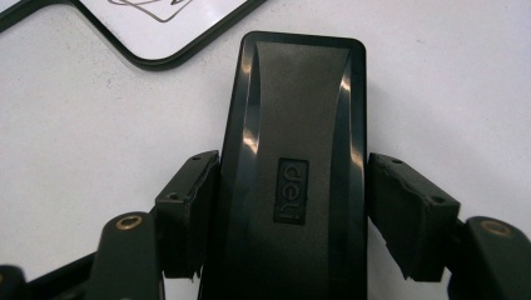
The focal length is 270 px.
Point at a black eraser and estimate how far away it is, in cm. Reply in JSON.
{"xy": [294, 169], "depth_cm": 8.1}
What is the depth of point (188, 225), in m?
0.065
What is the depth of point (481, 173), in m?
0.113
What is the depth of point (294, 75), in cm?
8.7
